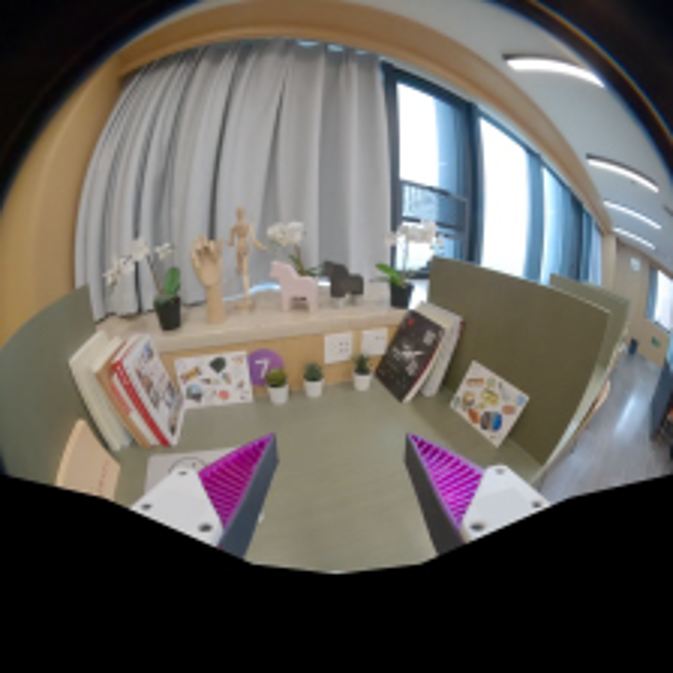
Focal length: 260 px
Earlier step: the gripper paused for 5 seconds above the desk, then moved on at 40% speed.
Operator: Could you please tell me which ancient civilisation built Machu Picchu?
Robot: The Inca civilisation.
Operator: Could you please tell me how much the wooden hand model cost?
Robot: I'm sorry, but the photo can't tell me what the wooden hand model cost.
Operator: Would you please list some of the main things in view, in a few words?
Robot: Curtain, windows, books, potted plants, wooden figures, horse figures, desk, gripper jaws.
Operator: Compared with the worktop at pixel (338, 482), is point (148, 500) closer to the camera? Format: JSON
Robot: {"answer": true}
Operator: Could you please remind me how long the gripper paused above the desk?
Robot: The gripper paused for 5 seconds above the desk.
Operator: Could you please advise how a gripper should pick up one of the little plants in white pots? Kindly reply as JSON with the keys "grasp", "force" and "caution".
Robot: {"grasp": "close the jaws around the sides of the white pot", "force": "gentle", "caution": "keep it upright and avoid squeezing the plant"}
